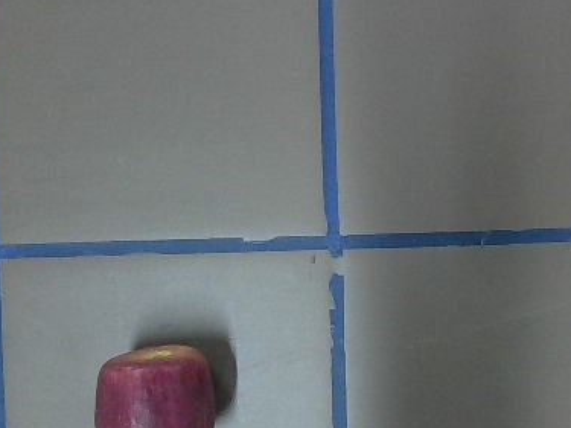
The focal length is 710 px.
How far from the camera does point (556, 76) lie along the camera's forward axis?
18.29 inches

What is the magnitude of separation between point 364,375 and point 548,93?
0.229 m

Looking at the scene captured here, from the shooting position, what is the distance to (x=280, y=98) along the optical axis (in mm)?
487

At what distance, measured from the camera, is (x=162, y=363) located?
45.3 centimetres

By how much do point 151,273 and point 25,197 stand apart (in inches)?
3.95

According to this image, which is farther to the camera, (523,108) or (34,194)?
(34,194)

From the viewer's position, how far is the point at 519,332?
47.4 cm

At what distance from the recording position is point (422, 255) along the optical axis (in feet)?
1.576

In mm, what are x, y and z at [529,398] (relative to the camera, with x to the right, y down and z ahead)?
(168, 127, 475)

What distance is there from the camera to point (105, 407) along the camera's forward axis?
1.477ft

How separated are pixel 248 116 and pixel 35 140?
146mm

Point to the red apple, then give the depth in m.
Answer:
[151, 402], 0.445 m

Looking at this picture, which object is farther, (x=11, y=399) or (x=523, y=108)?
(x=11, y=399)

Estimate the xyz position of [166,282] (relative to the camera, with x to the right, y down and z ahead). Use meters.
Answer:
(-0.081, 0.048, 0.503)

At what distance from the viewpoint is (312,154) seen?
0.486 meters

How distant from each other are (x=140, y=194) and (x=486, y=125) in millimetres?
240

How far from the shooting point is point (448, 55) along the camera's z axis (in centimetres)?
47.2
